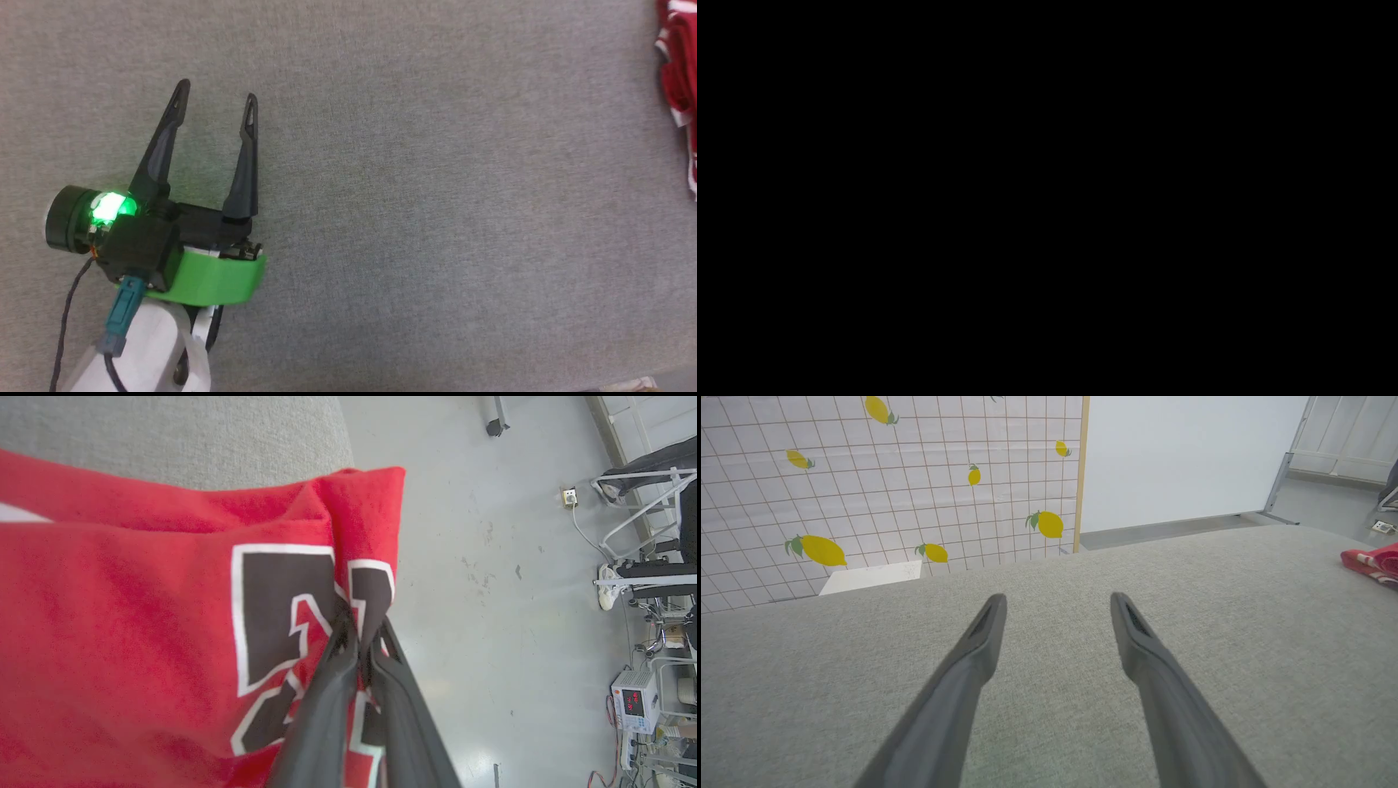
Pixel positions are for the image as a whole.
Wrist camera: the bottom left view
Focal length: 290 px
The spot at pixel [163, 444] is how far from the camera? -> 14.8 centimeters.
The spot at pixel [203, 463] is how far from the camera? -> 16.0 centimeters.
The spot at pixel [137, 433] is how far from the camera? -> 14.1 centimeters.
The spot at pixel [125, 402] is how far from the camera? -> 14.0 centimeters.
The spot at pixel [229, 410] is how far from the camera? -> 17.8 centimeters.
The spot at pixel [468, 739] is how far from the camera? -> 76.7 centimeters.
